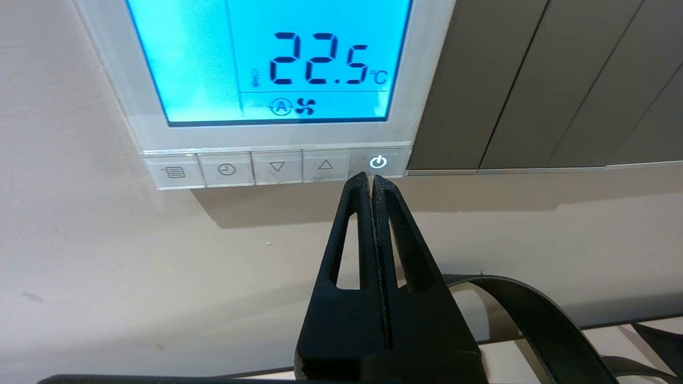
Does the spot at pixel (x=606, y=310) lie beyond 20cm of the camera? Yes
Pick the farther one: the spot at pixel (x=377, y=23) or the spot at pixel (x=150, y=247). The spot at pixel (x=150, y=247)
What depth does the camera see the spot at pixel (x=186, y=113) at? 9.8cm
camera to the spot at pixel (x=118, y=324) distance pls 21.2cm
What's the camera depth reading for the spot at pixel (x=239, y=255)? 17.9cm
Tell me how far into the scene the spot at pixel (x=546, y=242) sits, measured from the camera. 22.0cm
